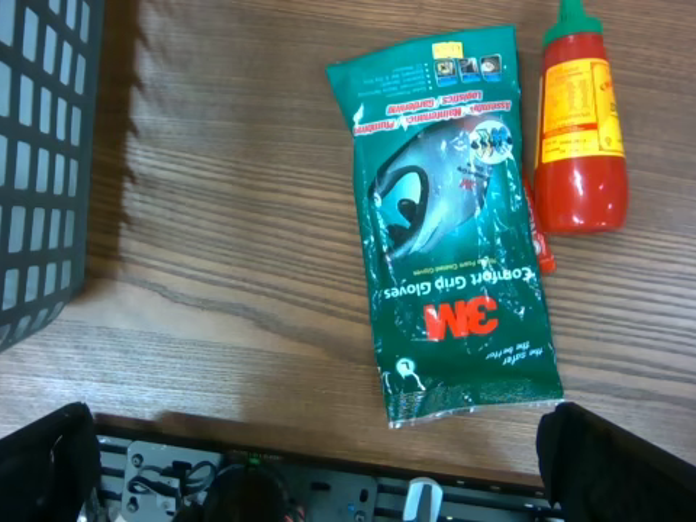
hand lateral shift for the packet at (427,93): 7.3 centimetres right
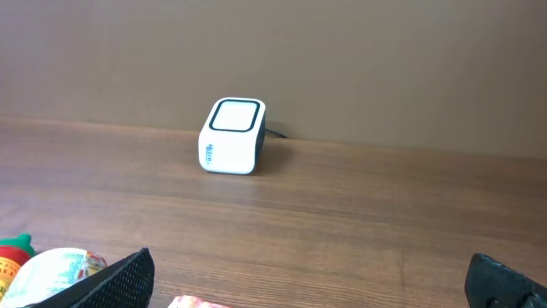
hand lateral shift for the green lid at (20,242): 27.9 centimetres left
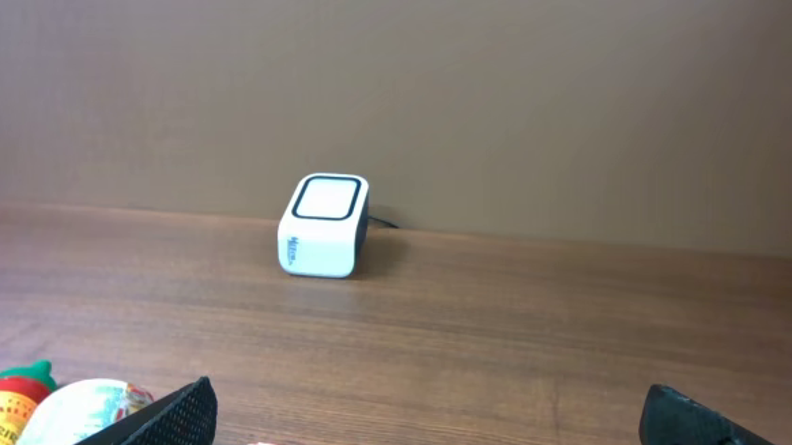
hand lateral shift for the green lid: 27.7 centimetres left
